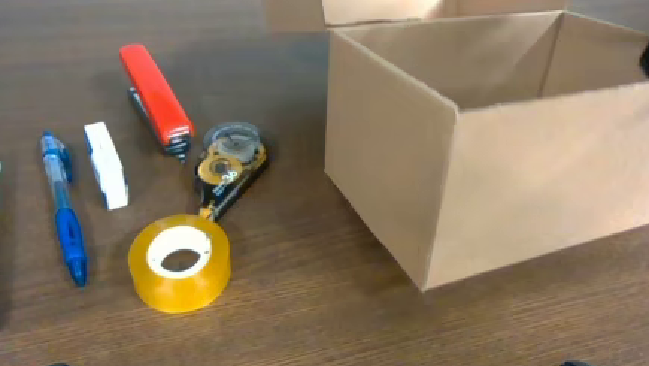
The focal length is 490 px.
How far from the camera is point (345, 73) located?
28.8 cm

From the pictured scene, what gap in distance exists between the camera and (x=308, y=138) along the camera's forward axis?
0.38 m

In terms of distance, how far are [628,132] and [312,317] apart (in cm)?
20.1

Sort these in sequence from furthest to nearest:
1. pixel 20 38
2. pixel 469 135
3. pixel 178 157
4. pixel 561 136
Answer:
pixel 20 38 > pixel 178 157 > pixel 561 136 > pixel 469 135

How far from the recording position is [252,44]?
0.49 m

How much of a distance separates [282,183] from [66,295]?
0.15 meters

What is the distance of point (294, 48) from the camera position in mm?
489

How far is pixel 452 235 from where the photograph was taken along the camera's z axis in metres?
0.25

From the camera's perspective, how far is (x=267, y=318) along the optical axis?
0.845ft

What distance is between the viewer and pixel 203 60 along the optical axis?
455 mm

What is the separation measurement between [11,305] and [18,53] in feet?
0.92

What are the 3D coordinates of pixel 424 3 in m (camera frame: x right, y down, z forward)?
(0.088, -0.157, 0.437)

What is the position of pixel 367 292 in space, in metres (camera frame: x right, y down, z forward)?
(0.025, 0.063, 0.278)

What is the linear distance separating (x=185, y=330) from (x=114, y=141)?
6.82 inches

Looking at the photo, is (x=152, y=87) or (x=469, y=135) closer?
(x=469, y=135)

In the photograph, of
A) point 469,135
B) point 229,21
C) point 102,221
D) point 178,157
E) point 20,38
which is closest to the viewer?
point 469,135

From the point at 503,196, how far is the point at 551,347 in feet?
0.30

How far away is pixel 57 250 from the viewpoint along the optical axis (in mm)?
278

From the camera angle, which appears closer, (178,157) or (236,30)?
(178,157)

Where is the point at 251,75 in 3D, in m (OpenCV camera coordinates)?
(-0.066, -0.096, 0.442)

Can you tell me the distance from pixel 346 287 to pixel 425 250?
53 millimetres

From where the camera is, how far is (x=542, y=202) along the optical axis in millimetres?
270

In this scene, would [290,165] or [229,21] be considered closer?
[290,165]
